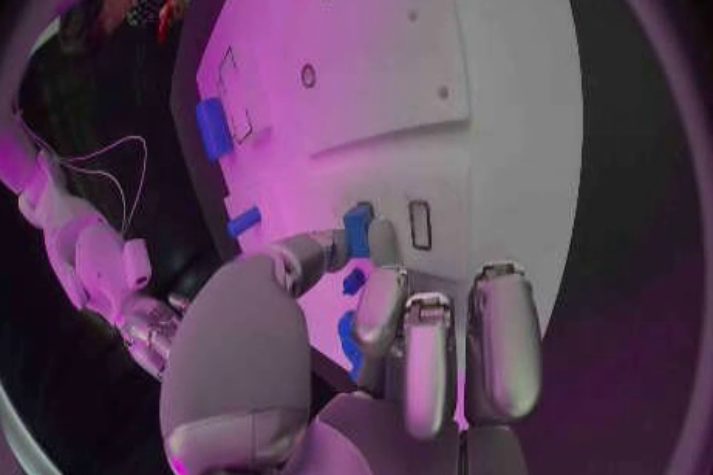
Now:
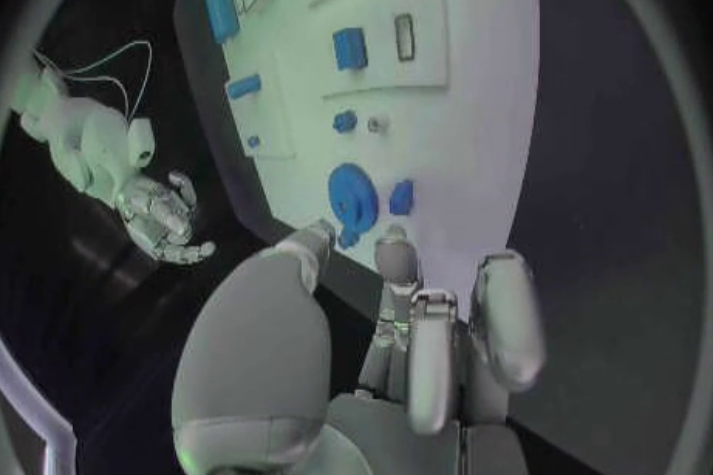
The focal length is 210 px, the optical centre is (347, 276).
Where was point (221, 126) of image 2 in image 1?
[224, 231]
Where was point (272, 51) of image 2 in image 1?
[271, 190]
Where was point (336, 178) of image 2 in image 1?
[347, 330]
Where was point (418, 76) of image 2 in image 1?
[434, 267]
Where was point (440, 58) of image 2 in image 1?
[459, 251]
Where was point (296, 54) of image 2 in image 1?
[297, 203]
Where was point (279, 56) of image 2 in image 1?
[278, 197]
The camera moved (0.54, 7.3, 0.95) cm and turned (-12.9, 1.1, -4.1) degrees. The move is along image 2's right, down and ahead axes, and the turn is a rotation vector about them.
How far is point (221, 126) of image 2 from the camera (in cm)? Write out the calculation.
Match in image 1: (224, 231)
Lens distortion: too large to triangulate
Depth by eye ~ 35.3 cm
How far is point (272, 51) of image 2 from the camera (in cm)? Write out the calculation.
Match in image 1: (271, 190)
Lens distortion: too large to triangulate
Depth by eye ~ 16.5 cm
